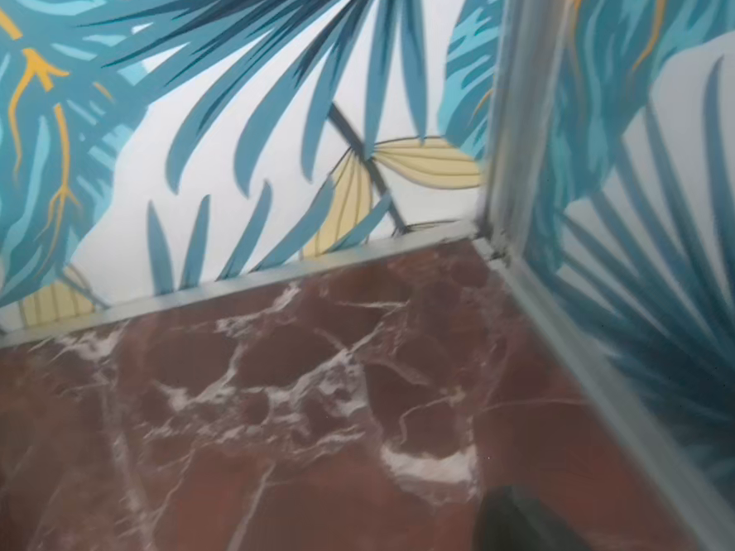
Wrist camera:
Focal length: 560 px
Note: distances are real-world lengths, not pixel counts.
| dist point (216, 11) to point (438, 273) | 29.6 centimetres. |
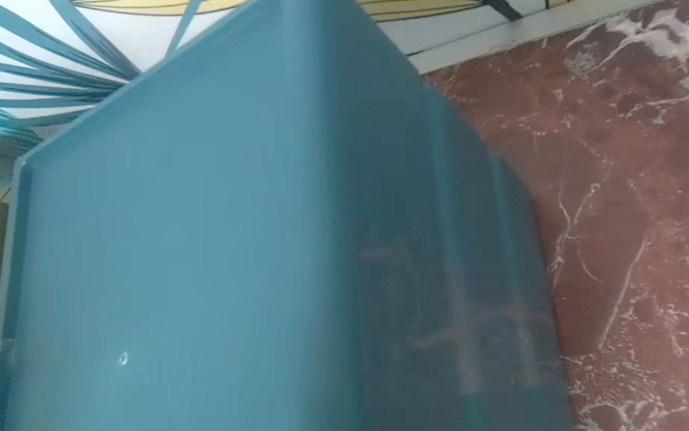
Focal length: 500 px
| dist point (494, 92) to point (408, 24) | 9.6 centimetres. |
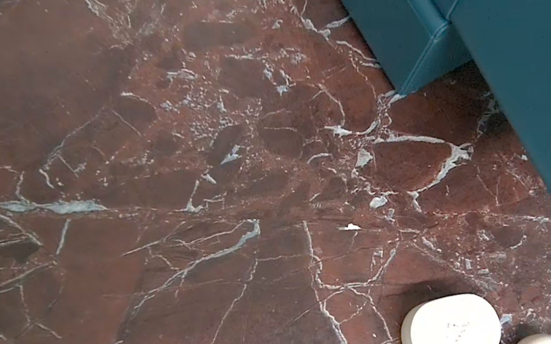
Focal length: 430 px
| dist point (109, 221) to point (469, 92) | 27.6 centimetres. |
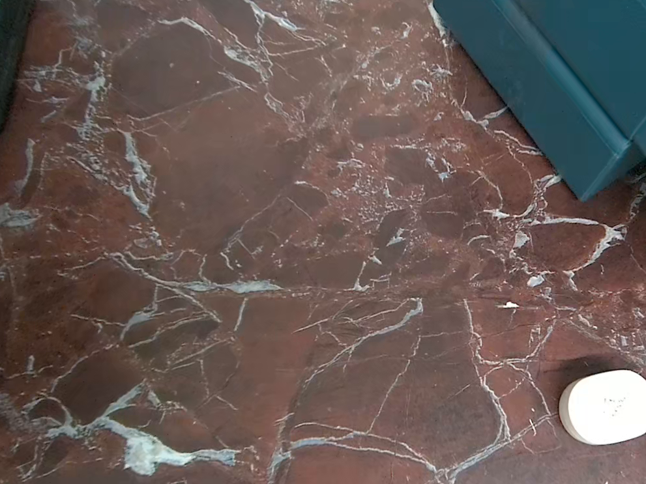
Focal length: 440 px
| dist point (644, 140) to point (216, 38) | 33.2 centimetres. |
